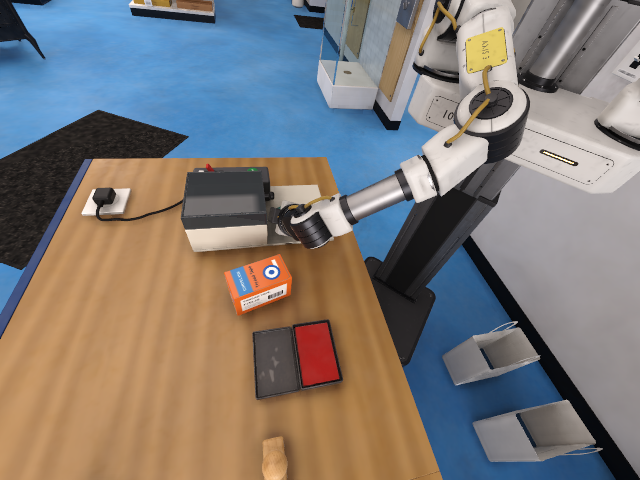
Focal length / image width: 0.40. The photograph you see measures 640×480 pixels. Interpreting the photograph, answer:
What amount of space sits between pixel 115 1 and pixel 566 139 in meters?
6.823

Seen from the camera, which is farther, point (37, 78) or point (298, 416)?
point (37, 78)

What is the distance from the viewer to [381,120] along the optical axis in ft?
9.934

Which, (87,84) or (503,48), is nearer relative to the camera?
(503,48)

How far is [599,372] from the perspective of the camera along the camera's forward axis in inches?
48.06

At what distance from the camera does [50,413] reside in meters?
0.391

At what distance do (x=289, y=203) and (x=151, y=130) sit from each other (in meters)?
2.452

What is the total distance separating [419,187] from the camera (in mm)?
405

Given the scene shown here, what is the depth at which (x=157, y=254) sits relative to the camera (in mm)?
579

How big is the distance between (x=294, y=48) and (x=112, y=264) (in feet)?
15.600

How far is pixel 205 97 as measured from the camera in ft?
9.441

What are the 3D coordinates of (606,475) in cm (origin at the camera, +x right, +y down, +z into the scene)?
(126.0, 103.6, 119.3)

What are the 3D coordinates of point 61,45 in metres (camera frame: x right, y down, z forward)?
(-3.079, -2.317, 3.231)

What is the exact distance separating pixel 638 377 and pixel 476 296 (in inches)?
27.98

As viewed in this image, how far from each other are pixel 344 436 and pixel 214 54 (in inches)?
178.10

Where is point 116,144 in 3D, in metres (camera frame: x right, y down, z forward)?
(-1.644, -0.772, 2.192)

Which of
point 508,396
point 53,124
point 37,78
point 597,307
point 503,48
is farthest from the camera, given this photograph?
point 37,78

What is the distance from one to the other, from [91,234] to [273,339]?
0.465 meters

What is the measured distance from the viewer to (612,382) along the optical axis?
1.177 m

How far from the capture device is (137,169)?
0.737 meters

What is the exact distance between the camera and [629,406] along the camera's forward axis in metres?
1.128

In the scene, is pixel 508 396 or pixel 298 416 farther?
pixel 508 396

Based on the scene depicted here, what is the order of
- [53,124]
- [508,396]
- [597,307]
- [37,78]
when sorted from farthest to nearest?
[37,78] > [53,124] > [508,396] > [597,307]
